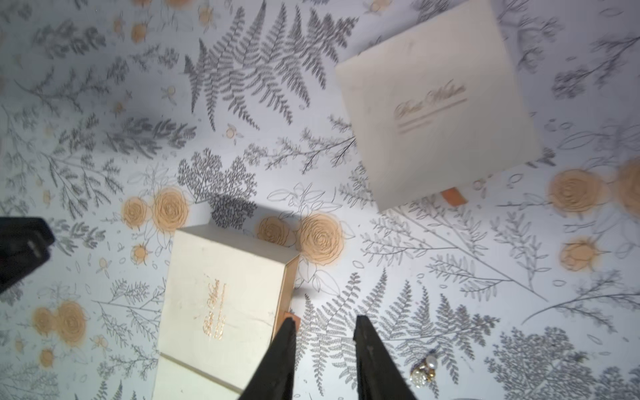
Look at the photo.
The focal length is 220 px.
Operator: Sideways move to line up with the cream drawer-style jewelry box at 232,272, please. (in centimetres) Answer in a sentence.
Robot: Measured sideways from the fingers, the position of the cream drawer-style jewelry box at 232,272 is 6.6cm left.
Operator: How far must I push the gripper forward so the fingertips line up with the cream drawer-style jewelry box at 232,272 in centimetres? Answer in a sentence.
Robot: Along the tool axis, the cream drawer-style jewelry box at 232,272 sits beyond the tool tip by 5.9cm.
